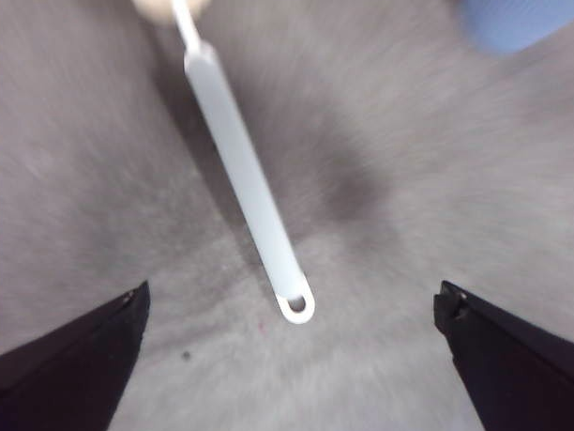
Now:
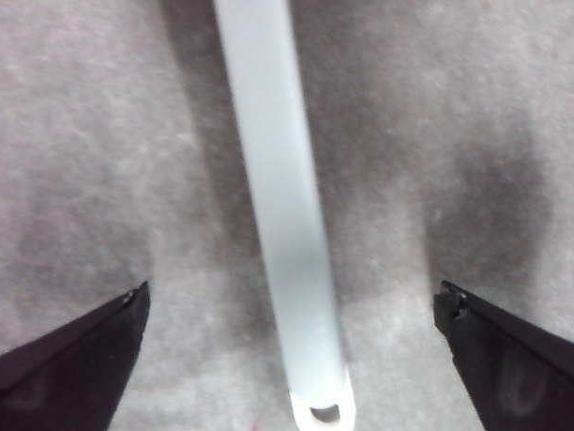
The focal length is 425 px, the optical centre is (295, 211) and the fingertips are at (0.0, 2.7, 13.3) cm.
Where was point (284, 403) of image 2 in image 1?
[274, 307]
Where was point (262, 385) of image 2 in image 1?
[260, 299]
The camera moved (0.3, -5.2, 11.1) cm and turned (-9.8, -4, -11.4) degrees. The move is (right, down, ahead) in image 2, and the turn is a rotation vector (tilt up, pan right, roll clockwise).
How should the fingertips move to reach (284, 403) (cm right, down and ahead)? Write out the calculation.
Same point in image 1: (274, 307)
Lens distortion: small
Corrected for the turn = (274, 307) rotated by (9.8, 4, 11.4) degrees = (293, 230)
Parallax in y = 230 - 403 = -173 px
Pixels from centre = 230 - 211 = 19 px
Depth = (focal length · move down - pixels from centre · move ahead) / parallax = (425 · (-5.2) - 19 · 11.1) / (-173) = (-2210 - 210.9) / (-173) = -2420.9 / (-173) = 14.0 cm
Right of the camera = (x - centre x) · depth / focal length = (284 - 295) · 14.0 / 425 = -0.4 cm
Down from the camera = (y - centre y) · depth / focal length = (403 - 211) · 14.0 / 425 = 6.3 cm
From the fingertips = (right, down, depth) - fingertips = (-0.4, 6.3, 14.0) - (0.0, 2.7, 13.3) = (-0.4, 3.6, 0.7) cm
Between the fingers? no
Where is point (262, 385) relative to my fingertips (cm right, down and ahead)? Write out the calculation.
Same point in image 1: (260, 299)
Lens distortion: small
Corrected for the turn = (260, 299) rotated by (9.8, 4, 11.4) degrees = (281, 220)
Parallax in y = 220 - 385 = -165 px
Pixels from centre = 220 - 211 = 9 px
Depth = (focal length · move down - pixels from centre · move ahead) / parallax = (425 · (-5.2) - 9 · 11.1) / (-165) = (-2210 - 99.9) / (-165) = -2309.9 / (-165) = 14.0 cm
Right of the camera = (x - centre x) · depth / focal length = (262 - 295) · 14.0 / 425 = -1.1 cm
Down from the camera = (y - centre y) · depth / focal length = (385 - 211) · 14.0 / 425 = 5.7 cm
From the fingertips = (right, down, depth) - fingertips = (-1.1, 5.7, 14.0) - (0.0, 2.7, 13.3) = (-1.1, 3.0, 0.7) cm
Between the fingers? no
